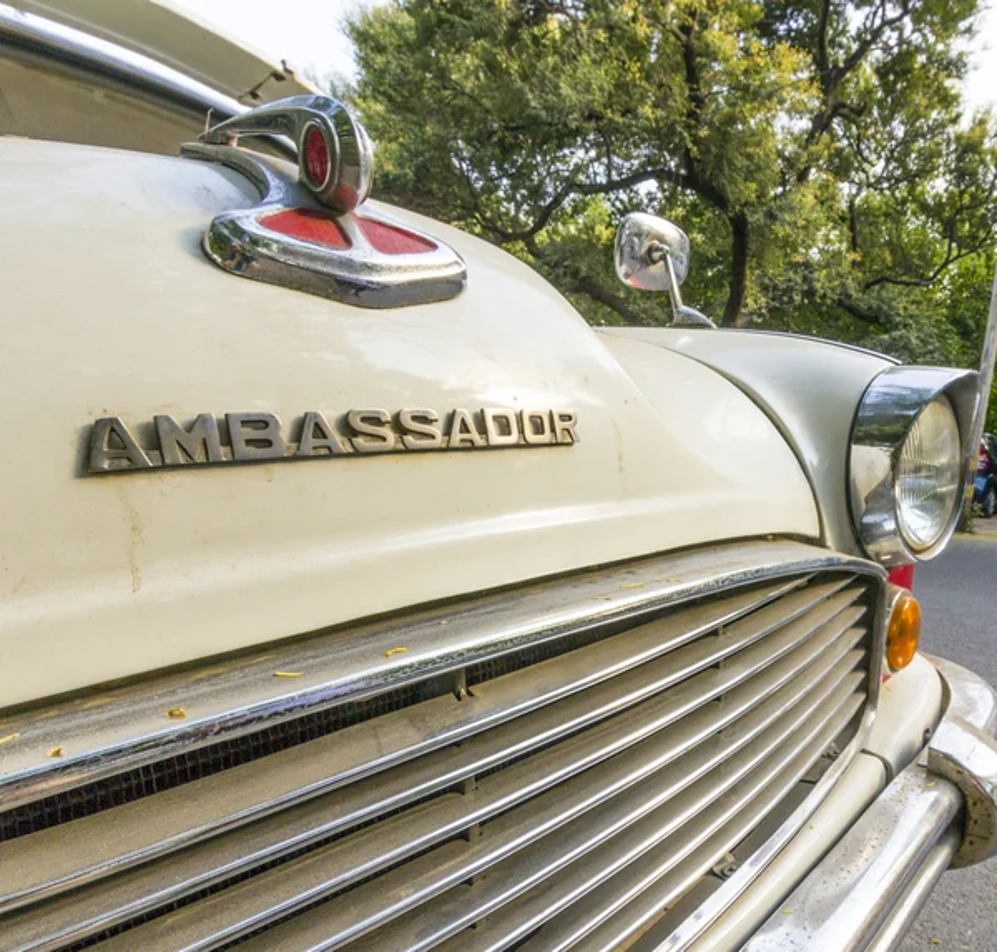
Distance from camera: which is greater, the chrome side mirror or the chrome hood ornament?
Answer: The chrome side mirror is further away.
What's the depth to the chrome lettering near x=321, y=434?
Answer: The depth is 66.0 cm.
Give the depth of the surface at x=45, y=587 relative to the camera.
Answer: Looks like 58.3 cm.
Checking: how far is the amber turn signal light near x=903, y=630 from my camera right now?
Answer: The amber turn signal light near x=903, y=630 sits about 103.0 cm away.
